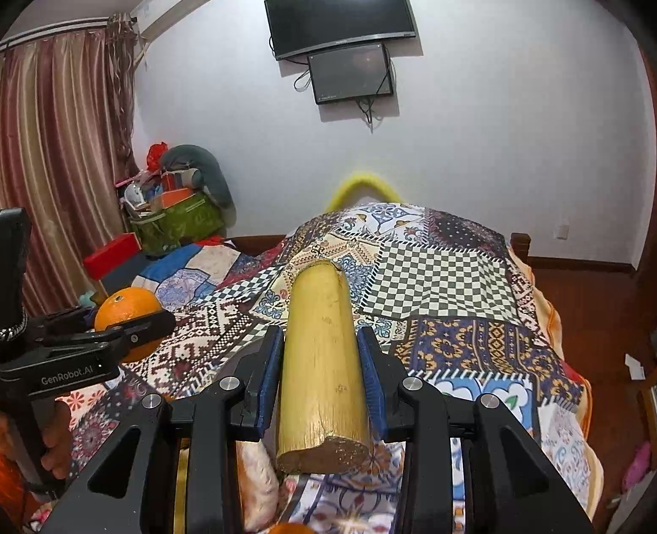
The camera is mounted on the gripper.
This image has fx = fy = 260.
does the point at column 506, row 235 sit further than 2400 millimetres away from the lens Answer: No
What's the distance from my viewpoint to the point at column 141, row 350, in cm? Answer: It's 13.1 centimetres away.
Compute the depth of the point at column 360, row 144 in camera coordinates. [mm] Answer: Its depth is about 1261 millimetres.
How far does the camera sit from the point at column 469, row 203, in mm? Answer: Depth: 1247 millimetres.
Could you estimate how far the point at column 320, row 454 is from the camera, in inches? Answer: Around 2.7 inches.
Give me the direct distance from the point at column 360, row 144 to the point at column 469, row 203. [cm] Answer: Roughly 66.4 centimetres.
